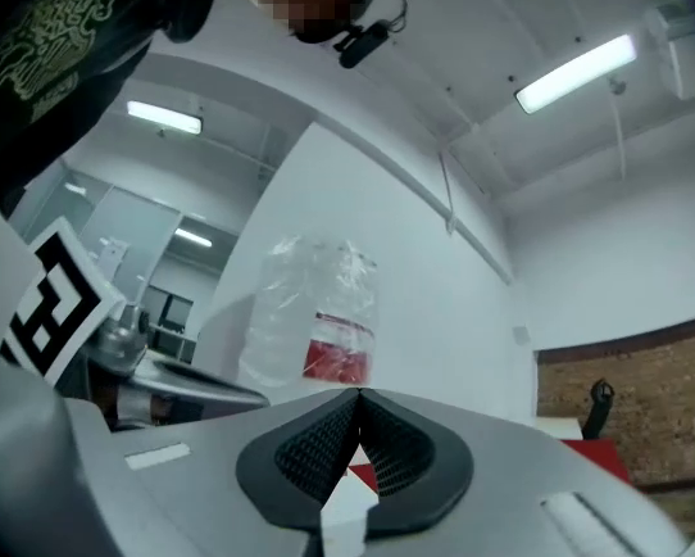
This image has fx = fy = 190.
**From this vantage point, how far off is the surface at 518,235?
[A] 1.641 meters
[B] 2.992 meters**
A

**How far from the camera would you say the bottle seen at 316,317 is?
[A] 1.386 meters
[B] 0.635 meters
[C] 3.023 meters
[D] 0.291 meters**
D

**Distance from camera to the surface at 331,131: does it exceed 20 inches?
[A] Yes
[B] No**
A

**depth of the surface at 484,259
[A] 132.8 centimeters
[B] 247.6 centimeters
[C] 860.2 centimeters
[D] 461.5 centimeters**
A

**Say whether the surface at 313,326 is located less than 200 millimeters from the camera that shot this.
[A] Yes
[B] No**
B

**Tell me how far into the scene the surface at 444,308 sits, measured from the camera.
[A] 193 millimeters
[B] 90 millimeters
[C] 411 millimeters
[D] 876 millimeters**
D

